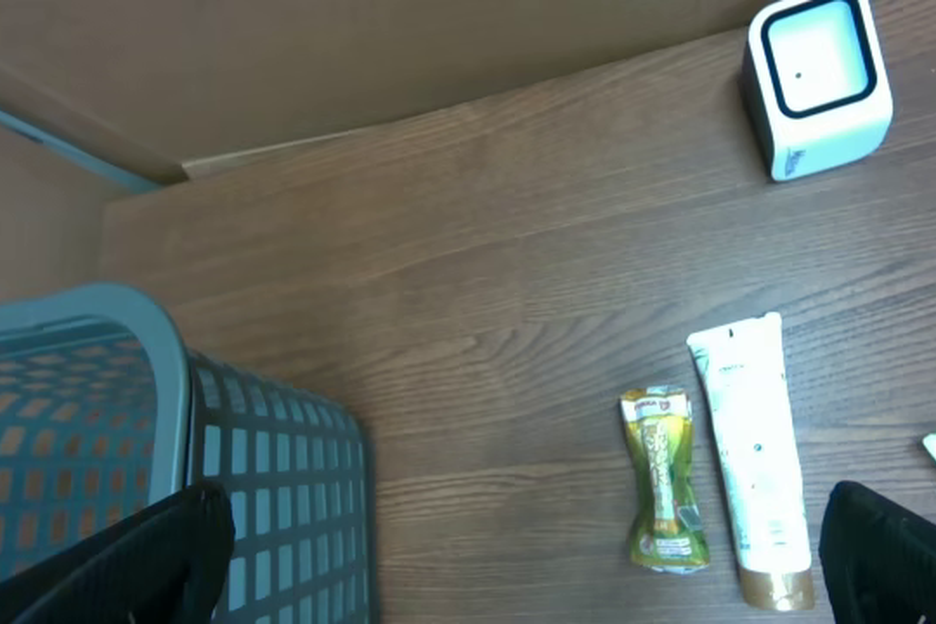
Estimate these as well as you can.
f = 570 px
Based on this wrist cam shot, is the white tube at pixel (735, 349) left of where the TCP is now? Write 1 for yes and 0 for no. 0
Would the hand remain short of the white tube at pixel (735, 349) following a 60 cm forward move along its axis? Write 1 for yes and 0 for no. 0
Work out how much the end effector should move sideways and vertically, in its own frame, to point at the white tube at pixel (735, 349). 17.3 cm right, then 15.0 cm down
